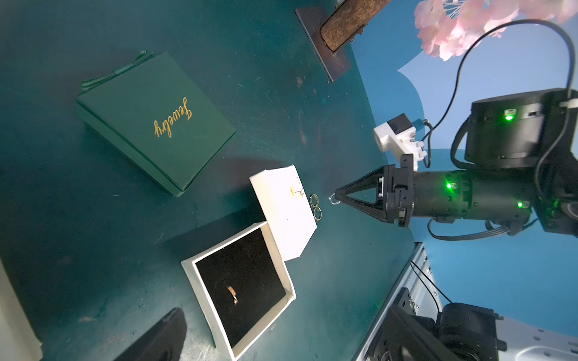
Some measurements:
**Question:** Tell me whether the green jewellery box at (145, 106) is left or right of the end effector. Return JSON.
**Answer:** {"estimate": "left"}

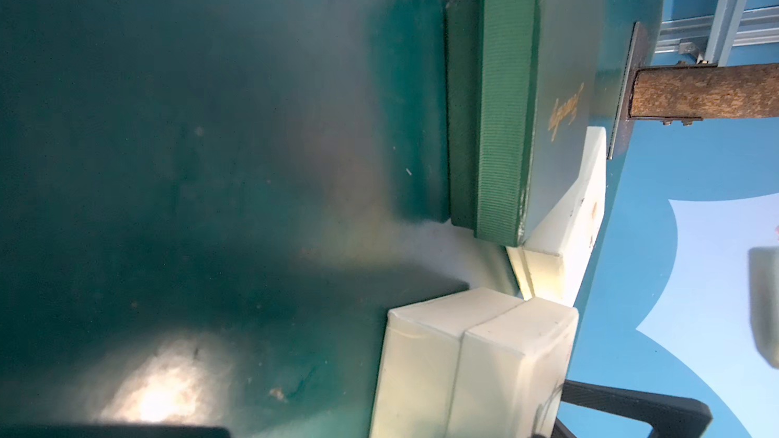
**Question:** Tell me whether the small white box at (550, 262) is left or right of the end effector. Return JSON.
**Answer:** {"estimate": "right"}

